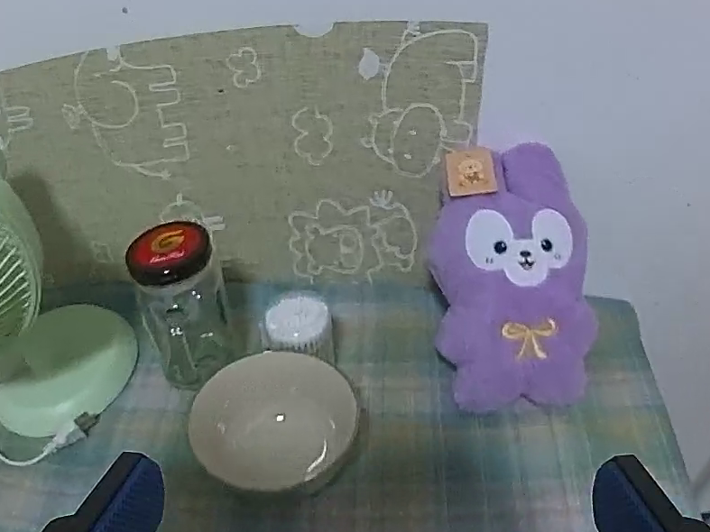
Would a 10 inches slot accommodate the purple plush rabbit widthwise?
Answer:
yes
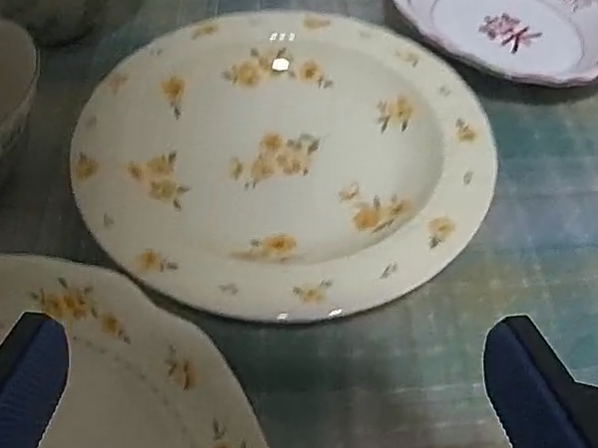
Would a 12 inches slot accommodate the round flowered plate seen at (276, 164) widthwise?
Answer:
yes
